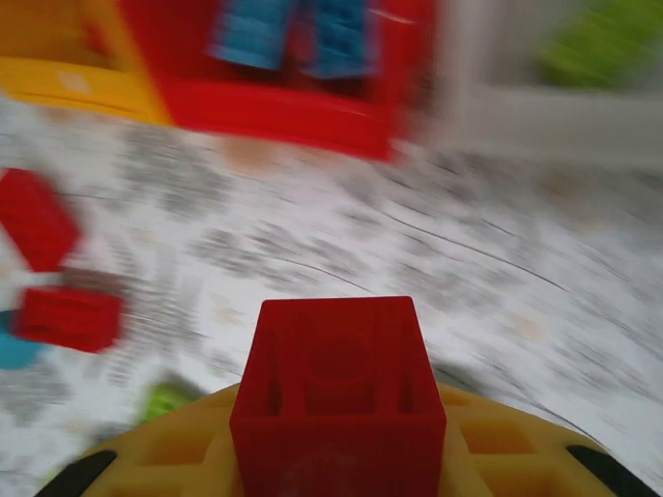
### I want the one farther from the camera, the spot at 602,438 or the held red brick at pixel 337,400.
the spot at 602,438

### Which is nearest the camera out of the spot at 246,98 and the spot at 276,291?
the spot at 246,98

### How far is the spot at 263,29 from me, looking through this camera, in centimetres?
20.0 centimetres

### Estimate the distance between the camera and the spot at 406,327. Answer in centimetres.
7.8 centimetres

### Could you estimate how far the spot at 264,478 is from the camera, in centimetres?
5.7 centimetres

